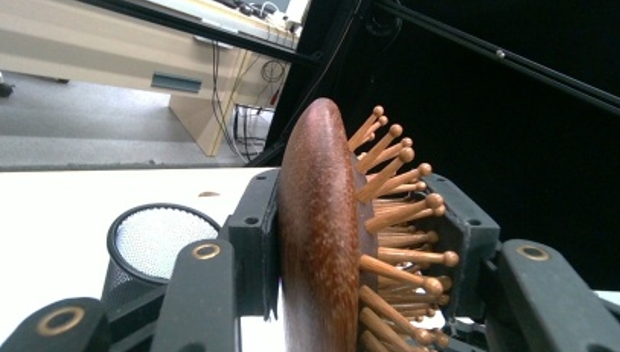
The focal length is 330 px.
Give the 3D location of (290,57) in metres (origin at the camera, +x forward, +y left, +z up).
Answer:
(1.314, 0.078, 0.472)

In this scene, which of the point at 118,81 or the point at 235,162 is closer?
the point at 118,81

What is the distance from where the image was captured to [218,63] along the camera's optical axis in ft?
4.867

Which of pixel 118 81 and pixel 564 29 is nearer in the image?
pixel 564 29

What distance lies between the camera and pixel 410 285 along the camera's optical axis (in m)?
0.082

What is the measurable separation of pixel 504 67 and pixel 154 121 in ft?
5.587

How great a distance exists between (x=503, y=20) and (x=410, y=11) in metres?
0.330

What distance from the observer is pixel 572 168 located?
3.178 ft

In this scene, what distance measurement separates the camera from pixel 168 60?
4.460 feet

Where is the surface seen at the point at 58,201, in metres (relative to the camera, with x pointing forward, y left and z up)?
(0.384, 0.292, -0.030)

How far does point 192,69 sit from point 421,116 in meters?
0.991

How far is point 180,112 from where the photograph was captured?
6.448 feet

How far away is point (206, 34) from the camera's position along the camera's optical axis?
1.055 metres

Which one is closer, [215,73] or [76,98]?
[215,73]

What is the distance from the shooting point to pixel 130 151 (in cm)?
153.1

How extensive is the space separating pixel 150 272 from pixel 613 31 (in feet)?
4.038

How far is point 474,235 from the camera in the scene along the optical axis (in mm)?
75
